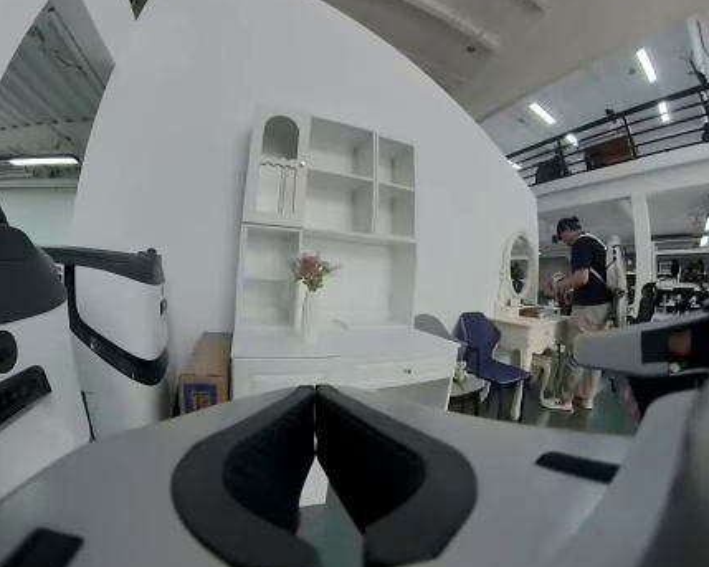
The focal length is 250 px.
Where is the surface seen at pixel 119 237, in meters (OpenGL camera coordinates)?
(-1.236, 0.235, -0.970)

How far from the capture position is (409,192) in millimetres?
1496

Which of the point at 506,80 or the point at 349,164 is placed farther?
the point at 506,80

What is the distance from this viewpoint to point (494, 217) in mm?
2248

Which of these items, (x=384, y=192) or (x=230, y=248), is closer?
(x=230, y=248)

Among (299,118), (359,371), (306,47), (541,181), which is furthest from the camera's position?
(541,181)

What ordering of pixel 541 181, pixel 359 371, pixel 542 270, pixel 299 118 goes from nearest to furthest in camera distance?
pixel 359 371
pixel 299 118
pixel 542 270
pixel 541 181

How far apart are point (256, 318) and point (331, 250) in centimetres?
60.1

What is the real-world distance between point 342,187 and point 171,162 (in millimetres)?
1017

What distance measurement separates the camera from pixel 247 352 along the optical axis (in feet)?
2.576

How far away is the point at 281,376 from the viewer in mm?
812

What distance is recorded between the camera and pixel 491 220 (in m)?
2.221

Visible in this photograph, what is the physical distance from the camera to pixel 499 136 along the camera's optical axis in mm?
4429

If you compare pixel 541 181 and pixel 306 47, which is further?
pixel 541 181

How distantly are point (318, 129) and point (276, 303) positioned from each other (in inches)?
41.34

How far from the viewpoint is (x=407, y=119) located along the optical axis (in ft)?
5.701

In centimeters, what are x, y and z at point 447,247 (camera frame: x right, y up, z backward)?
(73.5, 28.0, -194.9)

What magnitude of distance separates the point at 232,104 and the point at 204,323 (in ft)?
4.299

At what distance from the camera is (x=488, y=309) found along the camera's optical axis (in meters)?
2.249

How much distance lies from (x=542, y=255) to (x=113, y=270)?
5228 millimetres

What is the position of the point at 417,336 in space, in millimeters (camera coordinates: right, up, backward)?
(339, -283, -1341)

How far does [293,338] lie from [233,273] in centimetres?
54.1

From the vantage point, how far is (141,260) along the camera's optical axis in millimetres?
689
